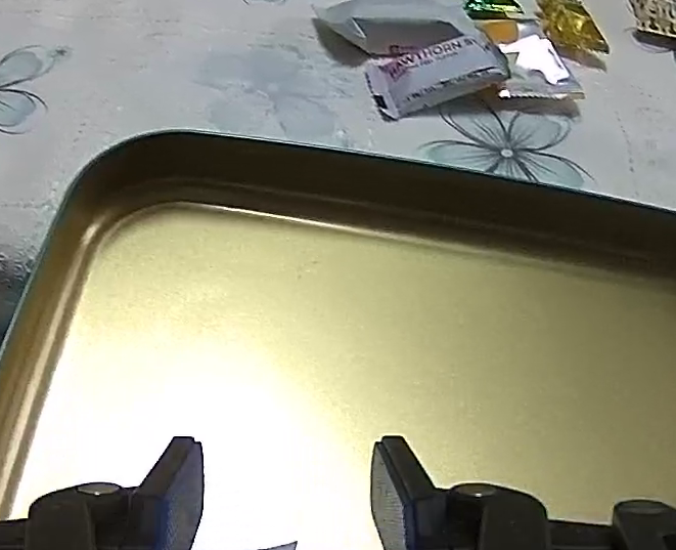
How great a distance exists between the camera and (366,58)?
1.210ft

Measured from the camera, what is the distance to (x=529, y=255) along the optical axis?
29.3 centimetres

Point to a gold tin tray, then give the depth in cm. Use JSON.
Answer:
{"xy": [450, 327], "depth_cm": 27.3}

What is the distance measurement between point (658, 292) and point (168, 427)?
0.648 ft

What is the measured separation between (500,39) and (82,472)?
279mm

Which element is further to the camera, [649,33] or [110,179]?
[649,33]

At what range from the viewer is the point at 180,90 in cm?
34.0

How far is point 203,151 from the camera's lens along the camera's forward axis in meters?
0.274

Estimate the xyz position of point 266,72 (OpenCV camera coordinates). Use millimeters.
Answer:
(-34, -97, 355)

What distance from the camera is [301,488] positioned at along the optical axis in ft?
0.759

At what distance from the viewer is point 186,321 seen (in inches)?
10.30

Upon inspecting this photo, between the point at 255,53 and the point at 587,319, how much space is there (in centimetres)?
20.1

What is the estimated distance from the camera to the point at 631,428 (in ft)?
0.840

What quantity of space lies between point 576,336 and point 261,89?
179 millimetres

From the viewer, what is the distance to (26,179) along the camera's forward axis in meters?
0.299

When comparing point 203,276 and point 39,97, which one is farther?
point 39,97

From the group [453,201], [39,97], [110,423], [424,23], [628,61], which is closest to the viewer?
[110,423]

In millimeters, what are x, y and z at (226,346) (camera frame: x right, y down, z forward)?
(-38, 24, 258)
